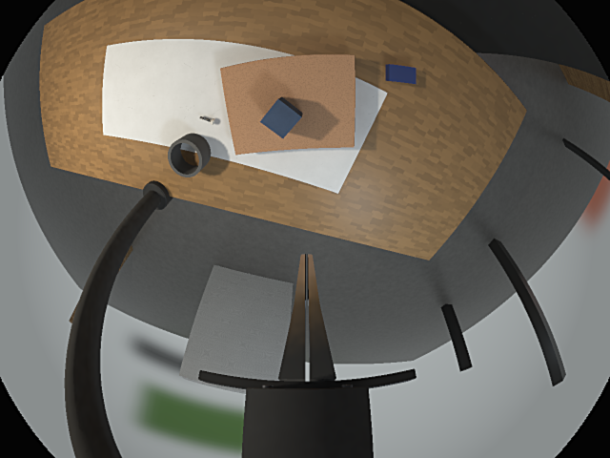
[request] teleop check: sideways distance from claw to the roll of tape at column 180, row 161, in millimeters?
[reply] 298 millimeters left
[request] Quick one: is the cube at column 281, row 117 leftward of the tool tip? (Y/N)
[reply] Y
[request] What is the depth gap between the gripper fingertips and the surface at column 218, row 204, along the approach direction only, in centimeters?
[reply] about 33.4 centimeters
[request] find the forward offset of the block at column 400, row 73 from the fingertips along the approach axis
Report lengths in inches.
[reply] about 12.3 inches
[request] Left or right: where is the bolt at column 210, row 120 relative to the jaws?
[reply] left
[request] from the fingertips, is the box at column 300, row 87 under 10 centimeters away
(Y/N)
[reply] N
